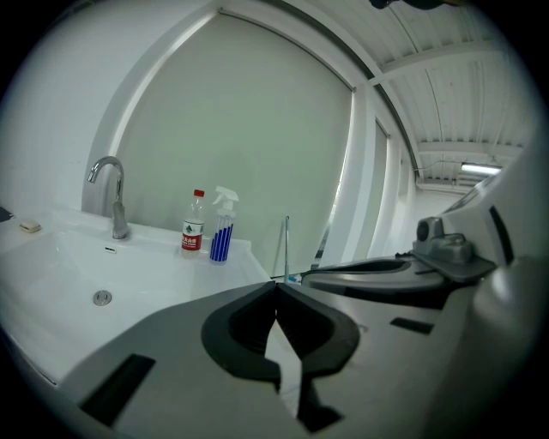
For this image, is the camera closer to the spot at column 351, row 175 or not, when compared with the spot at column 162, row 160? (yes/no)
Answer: No
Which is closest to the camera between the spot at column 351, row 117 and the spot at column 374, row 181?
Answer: spot at column 351, row 117
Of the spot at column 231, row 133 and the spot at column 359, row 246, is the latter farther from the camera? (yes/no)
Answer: Yes
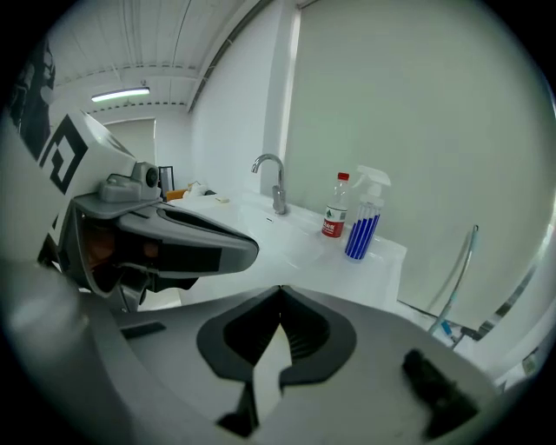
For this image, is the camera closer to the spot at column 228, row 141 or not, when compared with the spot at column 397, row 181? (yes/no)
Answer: No
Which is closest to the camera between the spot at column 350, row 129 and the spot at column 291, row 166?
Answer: spot at column 350, row 129
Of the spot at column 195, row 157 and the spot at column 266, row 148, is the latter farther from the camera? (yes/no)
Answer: No
